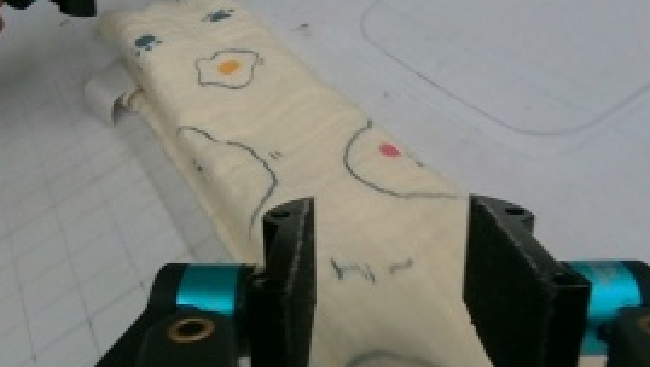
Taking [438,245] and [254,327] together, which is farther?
[438,245]

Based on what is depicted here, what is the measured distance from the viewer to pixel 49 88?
1.115ft

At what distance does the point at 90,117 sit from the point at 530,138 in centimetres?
23.5

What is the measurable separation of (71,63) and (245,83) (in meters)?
0.169

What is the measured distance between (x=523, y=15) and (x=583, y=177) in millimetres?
102

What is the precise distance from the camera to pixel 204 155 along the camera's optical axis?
0.220 meters

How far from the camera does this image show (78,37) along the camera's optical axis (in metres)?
0.375

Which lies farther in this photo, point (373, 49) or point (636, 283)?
point (373, 49)

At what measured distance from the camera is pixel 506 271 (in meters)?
0.083

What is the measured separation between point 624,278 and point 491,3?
0.219 metres

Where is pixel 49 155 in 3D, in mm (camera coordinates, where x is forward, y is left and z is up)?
(288, 148, 15)

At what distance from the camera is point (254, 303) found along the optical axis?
72 millimetres

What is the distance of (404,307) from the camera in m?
0.155

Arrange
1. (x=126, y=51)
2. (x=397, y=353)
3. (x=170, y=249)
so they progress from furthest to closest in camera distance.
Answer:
(x=126, y=51), (x=170, y=249), (x=397, y=353)

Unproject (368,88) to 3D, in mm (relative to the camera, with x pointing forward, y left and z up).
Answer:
(246, -20, 44)

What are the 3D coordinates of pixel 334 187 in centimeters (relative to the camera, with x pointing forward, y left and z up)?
(19.4, -0.4, -0.2)

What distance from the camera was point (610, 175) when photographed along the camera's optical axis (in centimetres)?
17.8

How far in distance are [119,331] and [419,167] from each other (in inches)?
5.02

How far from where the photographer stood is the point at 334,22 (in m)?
0.291

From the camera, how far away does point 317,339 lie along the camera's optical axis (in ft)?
0.516

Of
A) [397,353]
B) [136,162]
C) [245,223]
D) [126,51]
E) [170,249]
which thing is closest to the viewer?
[397,353]

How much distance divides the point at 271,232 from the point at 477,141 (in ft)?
0.443

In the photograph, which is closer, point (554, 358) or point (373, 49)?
point (554, 358)
